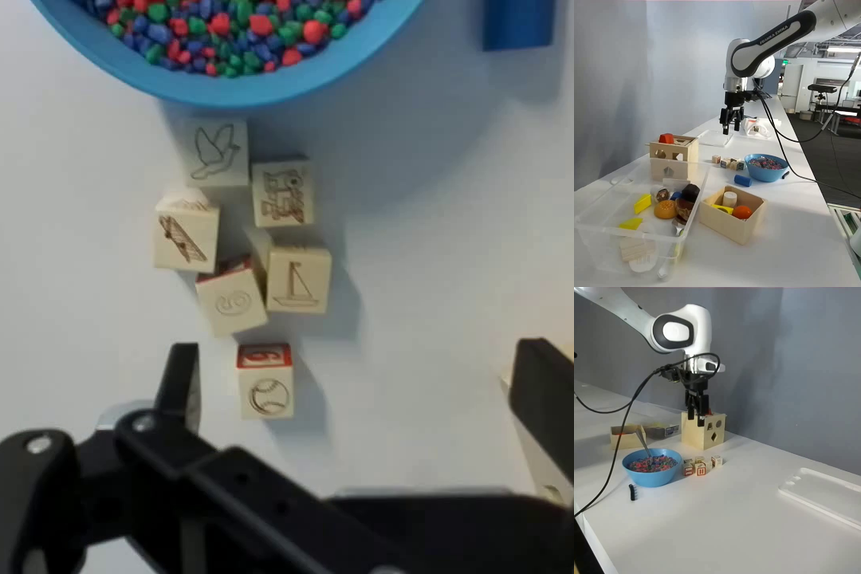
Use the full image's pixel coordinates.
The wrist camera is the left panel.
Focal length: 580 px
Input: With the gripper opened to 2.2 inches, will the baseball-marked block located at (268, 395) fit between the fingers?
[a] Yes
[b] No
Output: [a]
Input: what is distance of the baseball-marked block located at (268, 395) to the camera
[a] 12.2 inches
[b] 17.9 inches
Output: [a]
